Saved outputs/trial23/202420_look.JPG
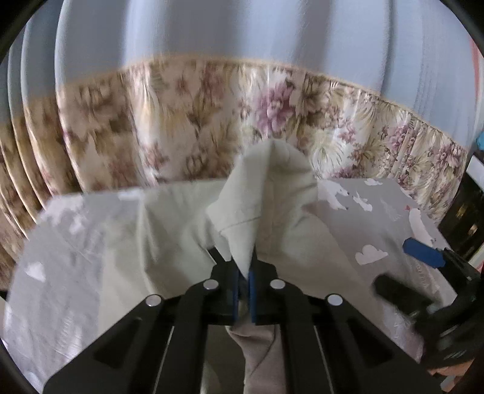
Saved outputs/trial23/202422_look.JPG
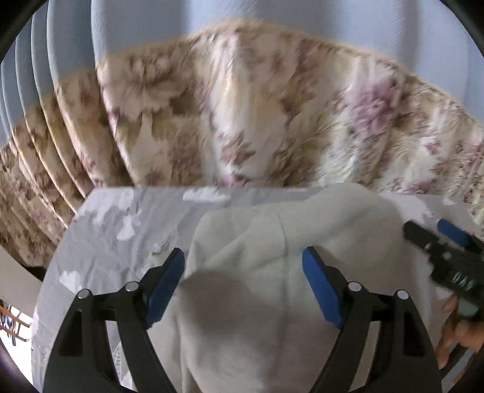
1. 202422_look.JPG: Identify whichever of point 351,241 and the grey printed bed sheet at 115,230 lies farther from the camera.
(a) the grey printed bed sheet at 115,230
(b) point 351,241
a
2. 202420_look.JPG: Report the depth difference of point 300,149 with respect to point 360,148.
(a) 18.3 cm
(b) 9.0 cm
b
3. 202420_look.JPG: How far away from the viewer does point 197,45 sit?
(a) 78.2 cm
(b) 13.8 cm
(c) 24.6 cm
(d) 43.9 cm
c
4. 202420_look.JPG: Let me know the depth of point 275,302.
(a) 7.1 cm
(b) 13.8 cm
a
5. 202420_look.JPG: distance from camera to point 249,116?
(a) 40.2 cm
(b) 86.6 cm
a
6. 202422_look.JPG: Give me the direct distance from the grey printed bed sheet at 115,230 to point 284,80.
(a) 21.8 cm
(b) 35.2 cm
b
